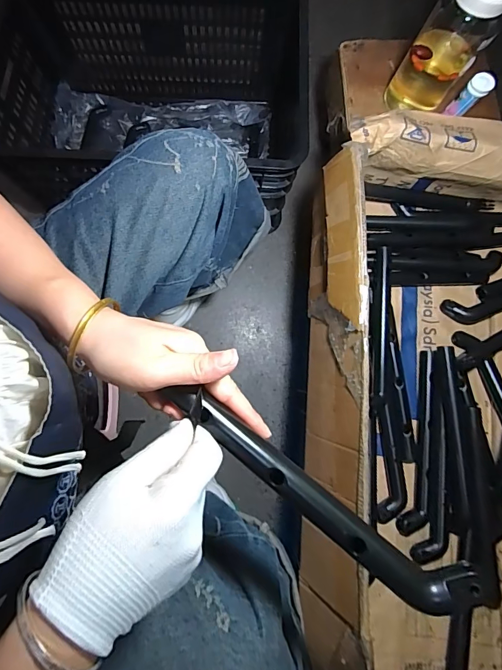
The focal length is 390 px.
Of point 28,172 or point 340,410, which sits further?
point 28,172

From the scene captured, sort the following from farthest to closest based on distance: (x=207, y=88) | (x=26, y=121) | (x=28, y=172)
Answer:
(x=207, y=88) → (x=26, y=121) → (x=28, y=172)

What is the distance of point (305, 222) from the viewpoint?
2.870 feet

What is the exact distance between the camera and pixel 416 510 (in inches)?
23.88

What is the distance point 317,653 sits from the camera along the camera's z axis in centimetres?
54.9

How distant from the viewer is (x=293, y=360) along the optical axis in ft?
2.814

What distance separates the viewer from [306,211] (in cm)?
87.4

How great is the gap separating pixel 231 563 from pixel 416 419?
0.341 m

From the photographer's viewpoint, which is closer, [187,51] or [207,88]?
[187,51]

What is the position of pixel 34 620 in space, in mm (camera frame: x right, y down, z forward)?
(-119, 150, 239)

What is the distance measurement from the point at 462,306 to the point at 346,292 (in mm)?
224

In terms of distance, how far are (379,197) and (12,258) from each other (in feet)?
1.802

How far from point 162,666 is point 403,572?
218 mm

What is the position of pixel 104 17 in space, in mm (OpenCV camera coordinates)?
(-277, -602, 630)

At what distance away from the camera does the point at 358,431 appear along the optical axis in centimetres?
50.1

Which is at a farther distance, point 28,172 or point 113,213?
point 28,172

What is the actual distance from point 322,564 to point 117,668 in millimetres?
271

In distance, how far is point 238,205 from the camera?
56.7 cm

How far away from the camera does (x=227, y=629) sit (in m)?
0.386

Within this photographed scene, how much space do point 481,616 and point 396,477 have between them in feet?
0.633

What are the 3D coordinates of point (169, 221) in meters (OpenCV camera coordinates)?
(-0.096, -0.134, 0.435)

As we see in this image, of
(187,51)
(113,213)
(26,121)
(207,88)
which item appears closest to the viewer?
(113,213)

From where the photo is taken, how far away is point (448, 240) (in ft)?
2.021
